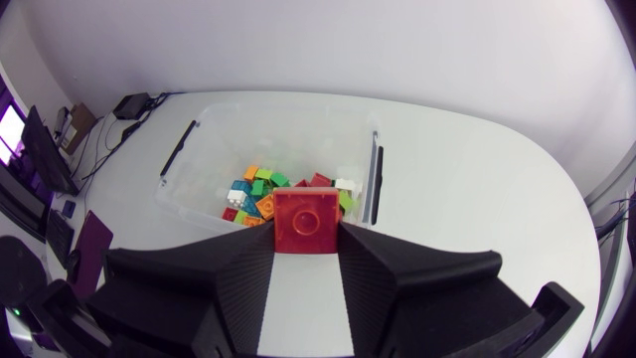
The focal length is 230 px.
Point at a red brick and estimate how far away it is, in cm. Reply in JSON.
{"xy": [306, 213], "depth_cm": 10.8}
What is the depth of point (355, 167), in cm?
36.6
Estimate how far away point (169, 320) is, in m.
0.031
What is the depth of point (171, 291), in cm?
3.8
